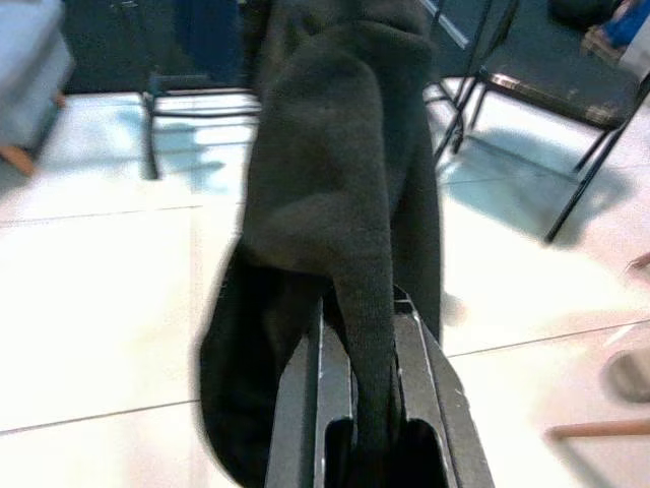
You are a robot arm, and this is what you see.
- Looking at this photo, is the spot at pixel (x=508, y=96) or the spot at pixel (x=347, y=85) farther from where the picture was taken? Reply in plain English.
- Of the spot at pixel (x=508, y=96) and the spot at pixel (x=347, y=85), the more distant from the viewpoint is the spot at pixel (x=508, y=96).
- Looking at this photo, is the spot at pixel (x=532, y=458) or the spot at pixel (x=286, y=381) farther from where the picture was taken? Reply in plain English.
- Of the spot at pixel (x=532, y=458) and the spot at pixel (x=286, y=381), the more distant from the viewpoint is the spot at pixel (x=532, y=458).
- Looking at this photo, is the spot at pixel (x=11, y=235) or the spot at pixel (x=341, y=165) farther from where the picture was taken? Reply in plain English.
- Of the spot at pixel (x=11, y=235) and the spot at pixel (x=341, y=165), the more distant from the viewpoint is the spot at pixel (x=11, y=235).
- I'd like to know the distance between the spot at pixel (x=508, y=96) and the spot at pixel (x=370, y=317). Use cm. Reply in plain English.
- The straight-line distance between the spot at pixel (x=508, y=96) and the spot at pixel (x=370, y=317) is 102.9 centimeters.
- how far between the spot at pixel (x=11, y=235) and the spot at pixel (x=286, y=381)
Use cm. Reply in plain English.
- Between the spot at pixel (x=11, y=235) and the spot at pixel (x=286, y=381), the distance is 112.4 centimeters.
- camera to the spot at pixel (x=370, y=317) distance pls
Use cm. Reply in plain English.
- Measured from the camera, the spot at pixel (x=370, y=317) is 7.4 centimeters away.
